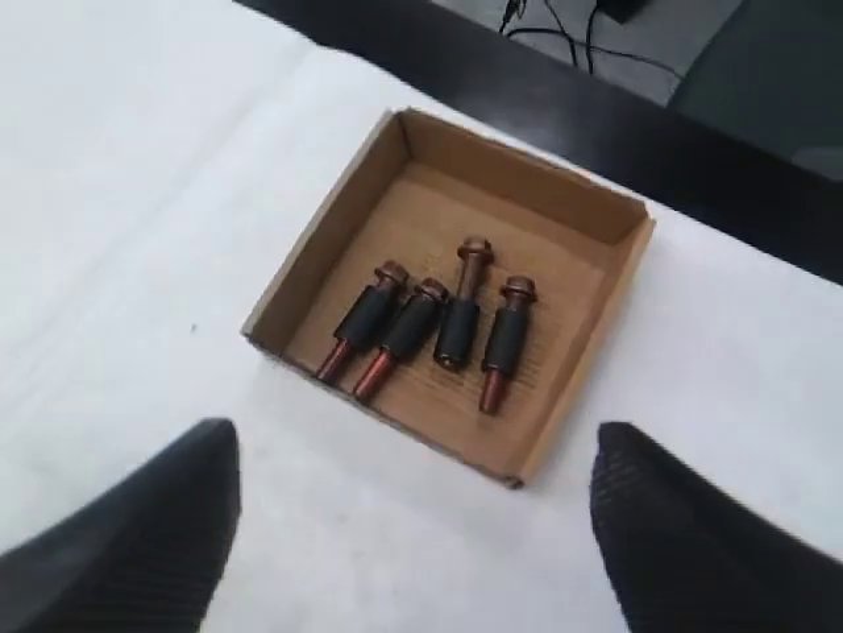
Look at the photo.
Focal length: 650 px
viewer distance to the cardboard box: 0.35 m
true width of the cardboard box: 0.16 m
